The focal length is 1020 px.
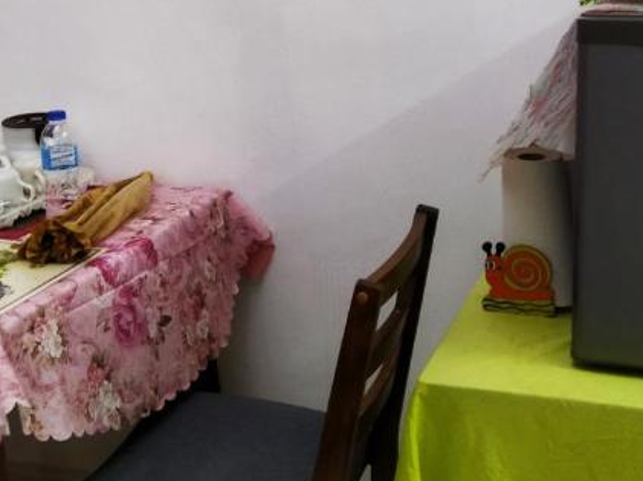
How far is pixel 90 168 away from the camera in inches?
81.5

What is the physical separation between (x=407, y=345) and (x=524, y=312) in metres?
0.25

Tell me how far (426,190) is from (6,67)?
2.91 feet

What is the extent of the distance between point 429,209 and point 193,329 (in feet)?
1.76

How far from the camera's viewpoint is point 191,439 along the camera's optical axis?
1.68m

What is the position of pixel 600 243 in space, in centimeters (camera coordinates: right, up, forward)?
(35, 0, 125)

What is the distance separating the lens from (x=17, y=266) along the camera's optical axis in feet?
5.29

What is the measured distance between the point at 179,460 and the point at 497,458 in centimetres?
54

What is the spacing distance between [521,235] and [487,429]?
317 millimetres

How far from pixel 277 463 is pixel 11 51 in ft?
3.32

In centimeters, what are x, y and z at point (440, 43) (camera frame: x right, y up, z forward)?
(21, 35, 179)

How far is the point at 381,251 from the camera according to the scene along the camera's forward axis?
195 cm

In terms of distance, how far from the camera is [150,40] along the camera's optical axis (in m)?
1.96

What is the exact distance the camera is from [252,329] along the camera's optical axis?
2094 mm

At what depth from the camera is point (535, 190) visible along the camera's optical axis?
4.76 ft

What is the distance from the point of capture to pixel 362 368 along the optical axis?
1.29 meters

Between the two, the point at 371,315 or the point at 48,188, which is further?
the point at 48,188

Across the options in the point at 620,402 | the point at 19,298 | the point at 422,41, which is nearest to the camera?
the point at 620,402

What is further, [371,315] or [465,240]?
[465,240]

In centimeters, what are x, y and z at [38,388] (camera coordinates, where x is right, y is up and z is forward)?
(-38, -20, 145)

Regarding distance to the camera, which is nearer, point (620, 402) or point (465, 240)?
point (620, 402)

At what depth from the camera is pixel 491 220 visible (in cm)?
186

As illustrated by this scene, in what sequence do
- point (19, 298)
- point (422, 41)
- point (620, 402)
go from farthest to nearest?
1. point (422, 41)
2. point (19, 298)
3. point (620, 402)
